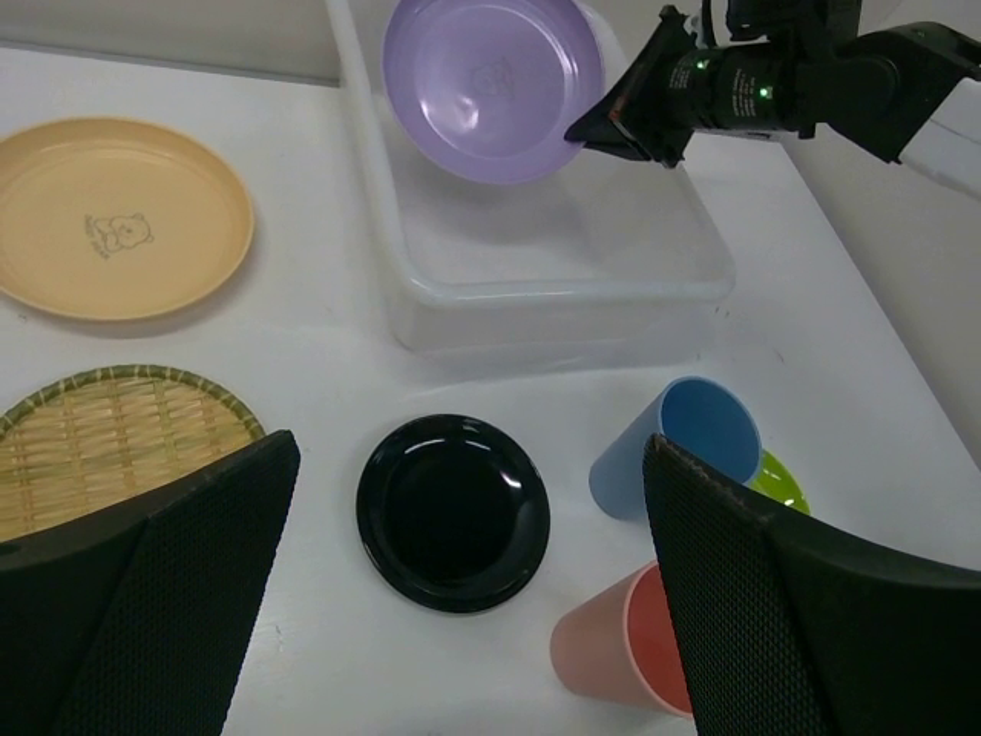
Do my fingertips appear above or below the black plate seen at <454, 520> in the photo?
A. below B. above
B

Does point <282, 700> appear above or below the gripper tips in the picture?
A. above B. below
B

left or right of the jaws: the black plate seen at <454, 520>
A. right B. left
B

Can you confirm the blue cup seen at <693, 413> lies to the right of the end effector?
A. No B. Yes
B

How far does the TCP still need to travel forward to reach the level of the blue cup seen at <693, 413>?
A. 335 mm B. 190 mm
B

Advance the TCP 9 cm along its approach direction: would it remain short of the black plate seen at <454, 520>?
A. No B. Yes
B

